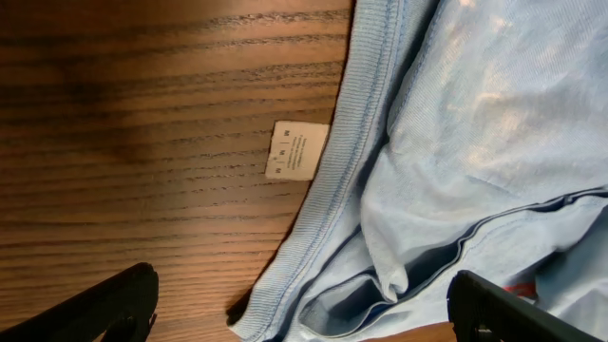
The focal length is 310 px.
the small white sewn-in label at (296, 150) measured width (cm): 2.3
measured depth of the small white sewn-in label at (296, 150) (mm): 132
